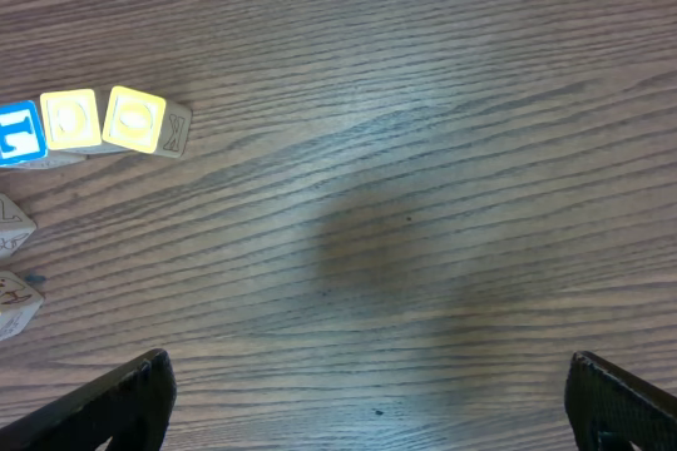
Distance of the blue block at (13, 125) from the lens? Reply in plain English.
That's 213 millimeters.
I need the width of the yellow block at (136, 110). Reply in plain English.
I'd estimate 29 millimeters.
